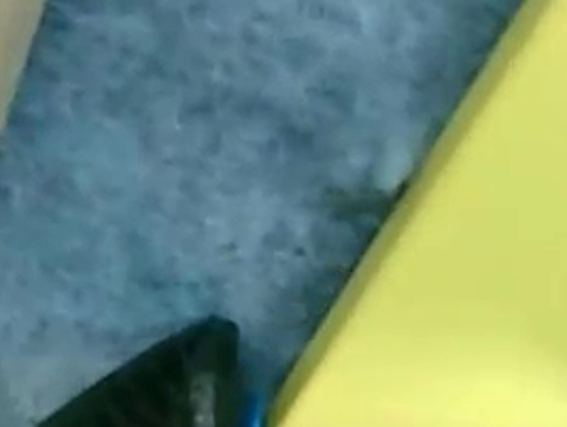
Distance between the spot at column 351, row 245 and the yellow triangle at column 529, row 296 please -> Just about 20 mm.
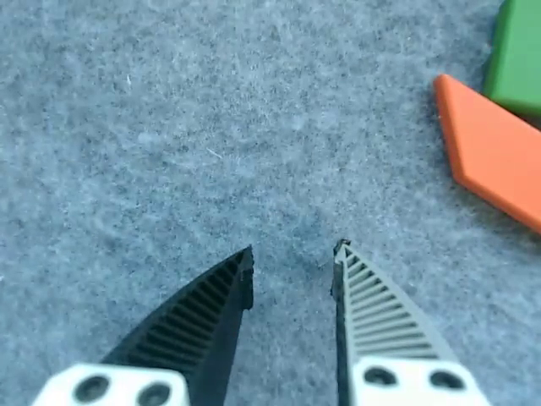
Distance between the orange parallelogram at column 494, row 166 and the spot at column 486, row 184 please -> Just about 6 mm.
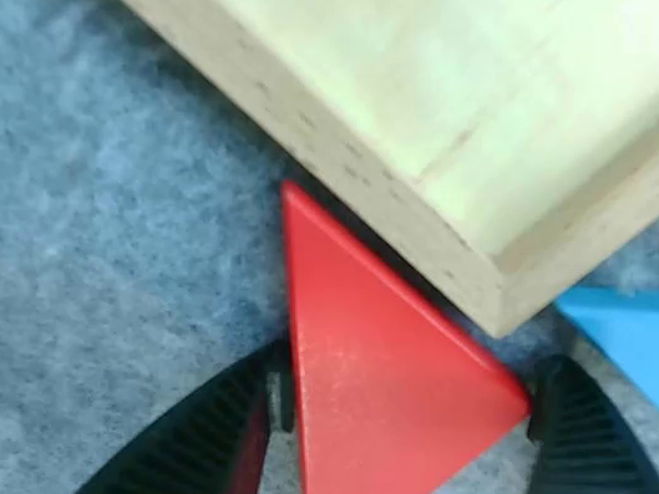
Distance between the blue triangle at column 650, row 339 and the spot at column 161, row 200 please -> Just about 88 mm.
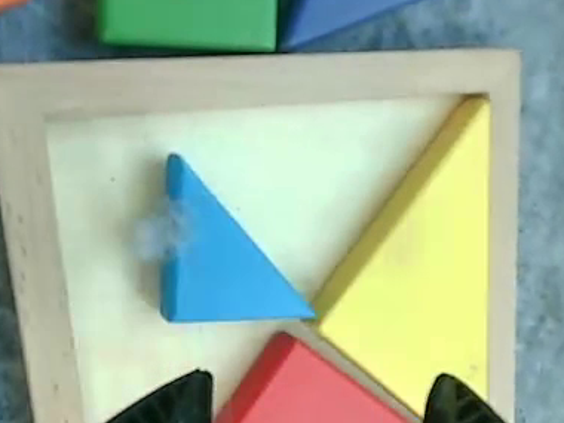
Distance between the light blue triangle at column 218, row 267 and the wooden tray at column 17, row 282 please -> Just about 39 mm.
